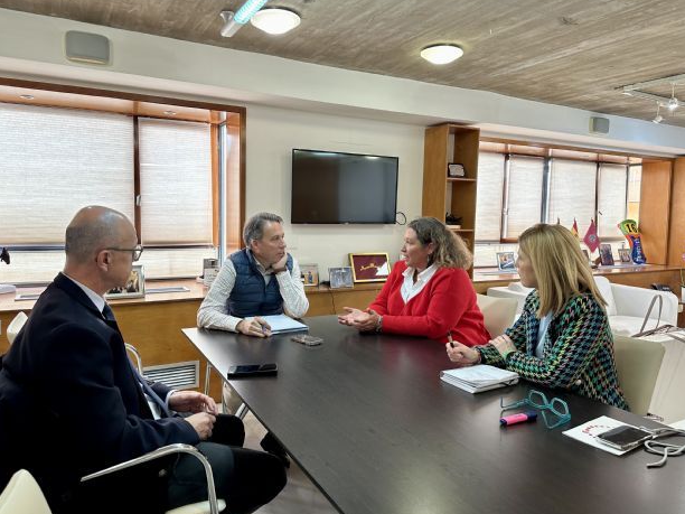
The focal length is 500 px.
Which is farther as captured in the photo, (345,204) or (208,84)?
(345,204)

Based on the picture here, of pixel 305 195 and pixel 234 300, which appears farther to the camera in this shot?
pixel 305 195

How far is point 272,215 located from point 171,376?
5.32 feet

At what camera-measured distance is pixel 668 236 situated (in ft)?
21.8

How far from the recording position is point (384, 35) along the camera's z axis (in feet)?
10.6

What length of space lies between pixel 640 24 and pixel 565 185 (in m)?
3.57

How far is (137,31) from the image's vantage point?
3.19m

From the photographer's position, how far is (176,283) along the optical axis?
4.15 m

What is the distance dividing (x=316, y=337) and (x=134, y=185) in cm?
246

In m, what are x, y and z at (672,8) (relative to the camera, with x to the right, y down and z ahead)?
(1.84, -1.38, 2.79)

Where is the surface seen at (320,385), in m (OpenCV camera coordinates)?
(-0.08, 0.46, 1.78)

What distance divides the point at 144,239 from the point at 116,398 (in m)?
3.04

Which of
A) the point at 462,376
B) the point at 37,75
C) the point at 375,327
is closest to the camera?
the point at 462,376

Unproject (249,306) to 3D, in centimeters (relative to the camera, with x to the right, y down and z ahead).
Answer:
(-52, 27, 276)

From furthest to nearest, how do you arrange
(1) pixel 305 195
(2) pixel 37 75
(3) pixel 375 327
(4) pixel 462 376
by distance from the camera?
(1) pixel 305 195 > (2) pixel 37 75 > (3) pixel 375 327 > (4) pixel 462 376

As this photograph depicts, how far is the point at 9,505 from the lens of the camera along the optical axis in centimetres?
87

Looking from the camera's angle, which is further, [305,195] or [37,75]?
[305,195]

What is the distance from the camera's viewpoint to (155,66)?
3.25 m

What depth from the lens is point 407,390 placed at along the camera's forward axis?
1.75 m

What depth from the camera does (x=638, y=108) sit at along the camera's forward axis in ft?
17.1

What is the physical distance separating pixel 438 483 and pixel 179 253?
3573mm

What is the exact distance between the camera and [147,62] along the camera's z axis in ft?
10.6

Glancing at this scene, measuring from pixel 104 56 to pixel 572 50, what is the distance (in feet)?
10.3
